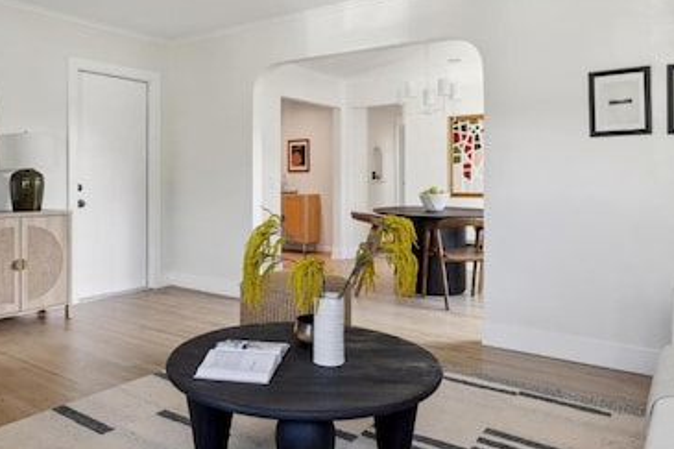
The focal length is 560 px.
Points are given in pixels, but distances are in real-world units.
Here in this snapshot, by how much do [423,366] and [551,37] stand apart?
96.6 inches

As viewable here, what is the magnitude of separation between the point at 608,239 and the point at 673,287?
0.40 m

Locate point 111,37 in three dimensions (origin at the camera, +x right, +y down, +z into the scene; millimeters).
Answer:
(-2057, -1702, 4887)

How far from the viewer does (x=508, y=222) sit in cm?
378

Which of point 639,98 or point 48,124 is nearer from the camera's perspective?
point 639,98

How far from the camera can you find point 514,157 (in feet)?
12.2

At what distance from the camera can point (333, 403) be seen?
169 centimetres

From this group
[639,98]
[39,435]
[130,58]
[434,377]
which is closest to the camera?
[434,377]

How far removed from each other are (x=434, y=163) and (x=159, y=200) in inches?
155

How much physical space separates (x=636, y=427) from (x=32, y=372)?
3.03 m

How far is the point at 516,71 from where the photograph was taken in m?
3.67

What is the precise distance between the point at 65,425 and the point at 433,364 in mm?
1608

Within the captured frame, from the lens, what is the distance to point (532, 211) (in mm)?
3699

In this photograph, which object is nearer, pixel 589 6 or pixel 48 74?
pixel 589 6

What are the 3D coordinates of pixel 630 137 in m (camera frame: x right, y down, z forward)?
(1.66, -0.51, 3.38)

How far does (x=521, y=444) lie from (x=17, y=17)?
14.6 feet

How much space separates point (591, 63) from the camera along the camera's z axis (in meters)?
3.45

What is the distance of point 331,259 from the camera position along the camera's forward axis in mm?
7830

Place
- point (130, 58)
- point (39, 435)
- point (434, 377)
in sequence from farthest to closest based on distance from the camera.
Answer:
point (130, 58) → point (39, 435) → point (434, 377)

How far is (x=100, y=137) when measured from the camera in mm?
4894

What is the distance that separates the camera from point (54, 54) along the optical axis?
14.5 ft

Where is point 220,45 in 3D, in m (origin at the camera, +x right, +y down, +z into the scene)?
(-1.09, -1.67, 5.09)

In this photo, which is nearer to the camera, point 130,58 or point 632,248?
point 632,248
